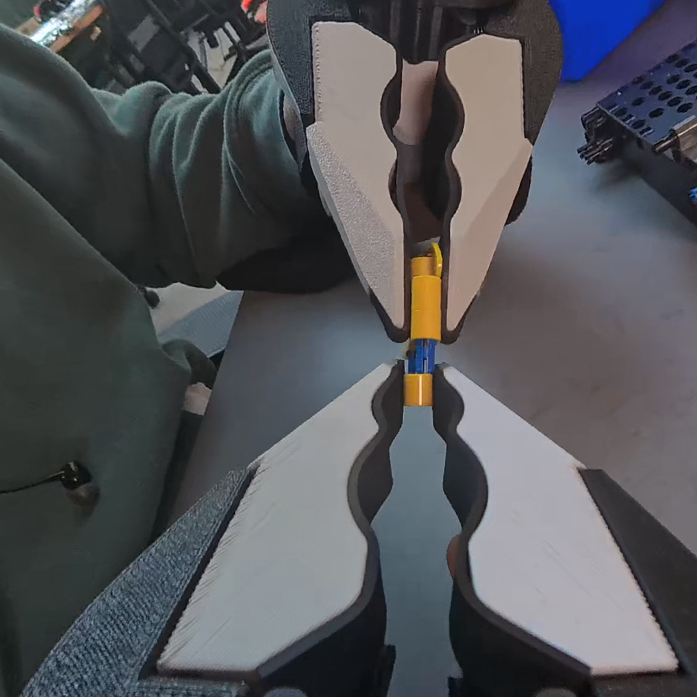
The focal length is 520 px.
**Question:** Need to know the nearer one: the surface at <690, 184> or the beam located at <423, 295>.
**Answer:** It's the beam located at <423, 295>.

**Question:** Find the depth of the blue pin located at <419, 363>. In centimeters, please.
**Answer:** Its depth is about 13.8 cm.

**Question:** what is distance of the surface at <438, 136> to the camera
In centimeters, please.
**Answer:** Approximately 18.1 cm.

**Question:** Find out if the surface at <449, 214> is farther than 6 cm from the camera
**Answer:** yes

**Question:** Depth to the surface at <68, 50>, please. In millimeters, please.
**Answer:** It's about 3589 mm away.

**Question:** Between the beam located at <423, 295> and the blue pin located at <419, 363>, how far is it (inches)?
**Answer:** I get 0.7 in.

